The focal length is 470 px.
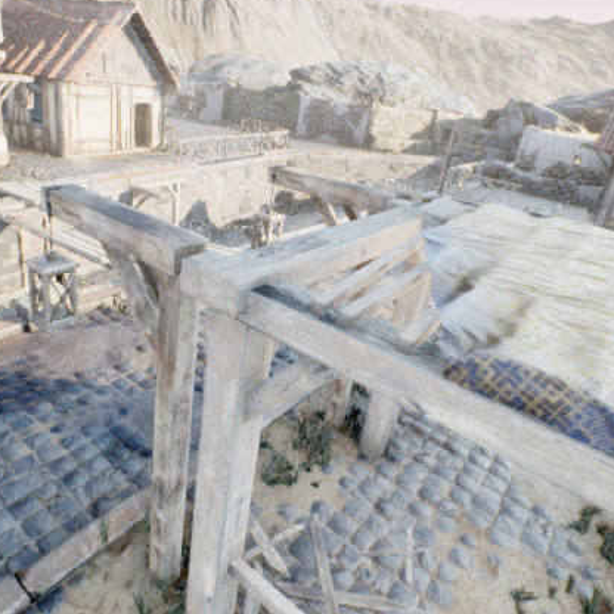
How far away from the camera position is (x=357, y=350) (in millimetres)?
2039

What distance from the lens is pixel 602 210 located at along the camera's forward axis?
19.0 metres

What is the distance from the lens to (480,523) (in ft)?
17.1

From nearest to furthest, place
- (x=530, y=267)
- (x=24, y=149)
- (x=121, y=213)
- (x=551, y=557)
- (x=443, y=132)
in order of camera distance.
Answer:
1. (x=530, y=267)
2. (x=121, y=213)
3. (x=551, y=557)
4. (x=24, y=149)
5. (x=443, y=132)

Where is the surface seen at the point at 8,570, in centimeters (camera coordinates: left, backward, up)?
(246, -381, -214)

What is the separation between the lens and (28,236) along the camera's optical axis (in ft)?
44.1

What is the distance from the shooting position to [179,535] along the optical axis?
3.82m

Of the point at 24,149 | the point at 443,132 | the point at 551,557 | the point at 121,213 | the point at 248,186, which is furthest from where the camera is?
the point at 443,132

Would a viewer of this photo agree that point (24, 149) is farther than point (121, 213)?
Yes

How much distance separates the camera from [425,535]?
16.3ft

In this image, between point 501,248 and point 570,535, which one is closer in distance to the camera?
point 501,248

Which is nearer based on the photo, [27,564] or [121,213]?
[121,213]

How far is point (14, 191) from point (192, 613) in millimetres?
12524

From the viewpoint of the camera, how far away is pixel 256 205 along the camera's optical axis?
2619cm

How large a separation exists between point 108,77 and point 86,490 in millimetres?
18679

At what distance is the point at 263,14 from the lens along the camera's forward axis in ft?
234

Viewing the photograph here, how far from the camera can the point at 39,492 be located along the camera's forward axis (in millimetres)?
4482

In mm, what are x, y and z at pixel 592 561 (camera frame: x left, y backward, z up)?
(-2726, -5070, -2436)

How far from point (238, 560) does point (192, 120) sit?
3943cm

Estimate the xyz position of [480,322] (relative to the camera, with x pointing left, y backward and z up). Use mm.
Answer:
(-718, -2084, -55)

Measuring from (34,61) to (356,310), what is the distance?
21.1 m

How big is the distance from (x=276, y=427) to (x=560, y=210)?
68.9 feet

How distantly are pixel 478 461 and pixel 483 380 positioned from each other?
15.7 feet
